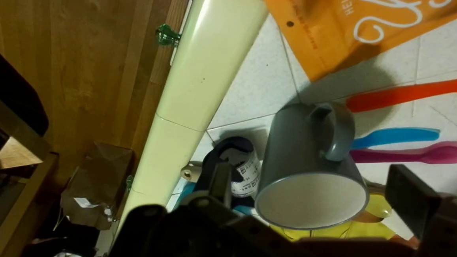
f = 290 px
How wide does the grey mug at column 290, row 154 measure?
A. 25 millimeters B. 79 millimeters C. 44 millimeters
B
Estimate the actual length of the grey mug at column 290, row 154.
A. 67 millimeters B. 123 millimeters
B
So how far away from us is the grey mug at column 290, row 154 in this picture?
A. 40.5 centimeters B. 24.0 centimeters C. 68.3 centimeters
B
